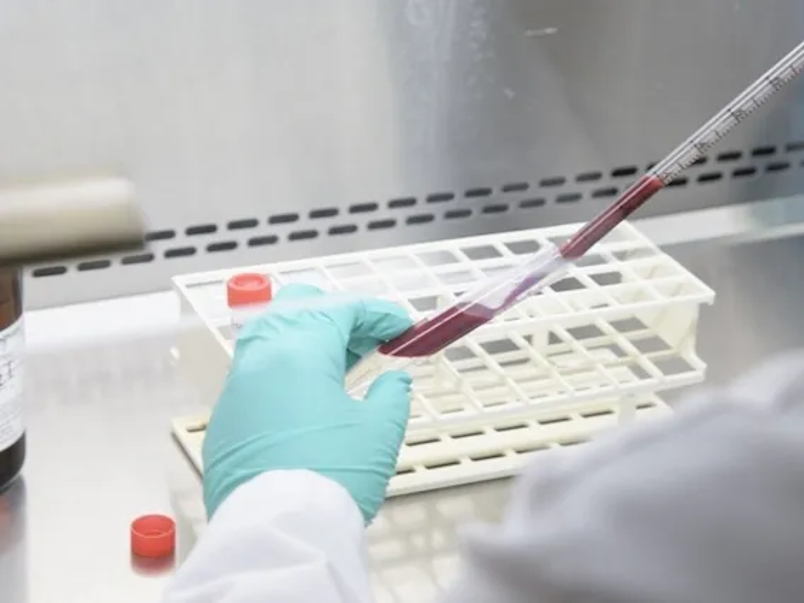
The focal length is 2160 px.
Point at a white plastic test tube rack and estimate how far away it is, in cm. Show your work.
Location: (504, 360)
Edges: (177, 351), (691, 343)
Apparent size = √((691 - 177)² + (351 - 343)²) = 514 px
Real size ≈ 23.1 cm
Distance from the camera = focal length × real size / apparent size = 2160 × 23.1 / 514 = 97.1 cm
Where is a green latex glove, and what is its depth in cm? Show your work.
Location: (310, 398)
Edges: (211, 514), (375, 302)
Apparent size = √((375 - 211)² + (514 - 302)²) = 268 px
Real size ≈ 10.3 cm
Distance from the camera = focal length × real size / apparent size = 2160 × 10.3 / 268 = 83.0 cm
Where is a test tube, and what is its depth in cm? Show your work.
Location: (247, 297)
Edges: (232, 337), (258, 273)
Apparent size = √((258 - 232)² + (337 - 273)²) = 69 px
Real size ≈ 2.9 cm
Distance from the camera = focal length × real size / apparent size = 2160 × 2.9 / 69 = 90.8 cm
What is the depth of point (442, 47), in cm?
105.1
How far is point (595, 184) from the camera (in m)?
1.12
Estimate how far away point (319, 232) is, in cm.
107.7
